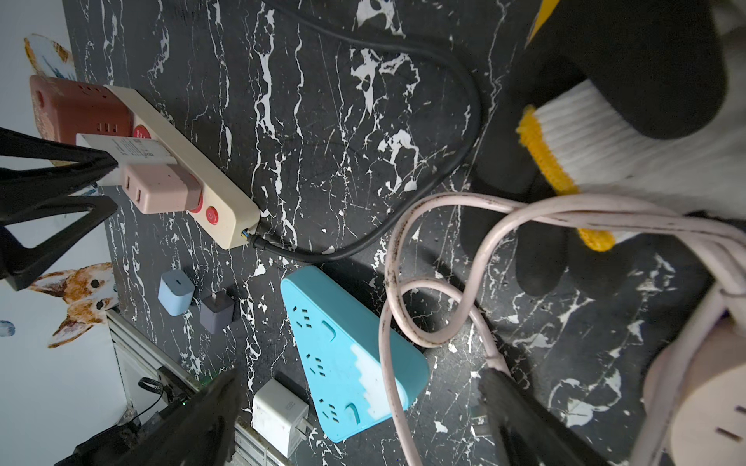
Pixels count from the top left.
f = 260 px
**Question:** As seen in the frame, should the pale pink cube socket be carried up or down to reach the plug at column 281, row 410?
**Answer:** Down.

**Question:** Name the horizontal side of the pale pink cube socket, as seen in the picture, where the gripper is.
**Answer:** Right.

**Question:** Toward which side edge of the image should the plug be moved to line up with the gripper?
**Answer:** Right.

